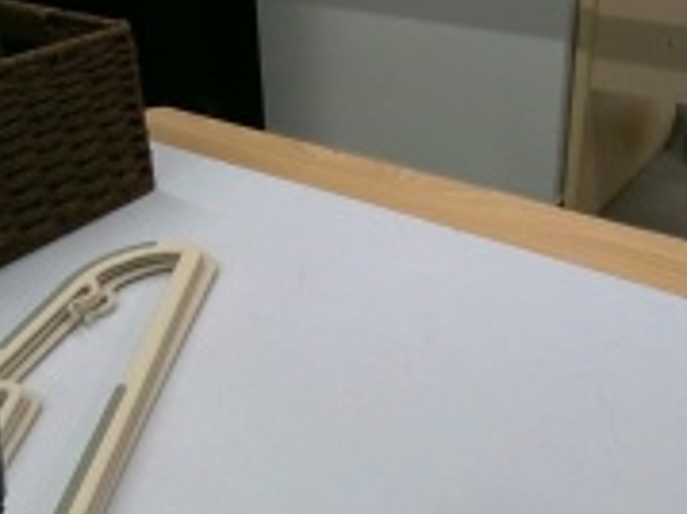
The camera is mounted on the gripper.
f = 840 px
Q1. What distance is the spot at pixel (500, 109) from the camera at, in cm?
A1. ~160.0 cm

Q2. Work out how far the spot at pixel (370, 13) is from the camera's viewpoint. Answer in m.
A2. ~1.640 m

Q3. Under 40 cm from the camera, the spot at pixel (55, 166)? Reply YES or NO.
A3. NO

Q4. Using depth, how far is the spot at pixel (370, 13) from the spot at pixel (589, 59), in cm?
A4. ~42.3 cm

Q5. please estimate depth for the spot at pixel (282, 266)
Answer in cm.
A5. ~49.9 cm

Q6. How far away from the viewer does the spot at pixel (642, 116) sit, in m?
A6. ~1.789 m

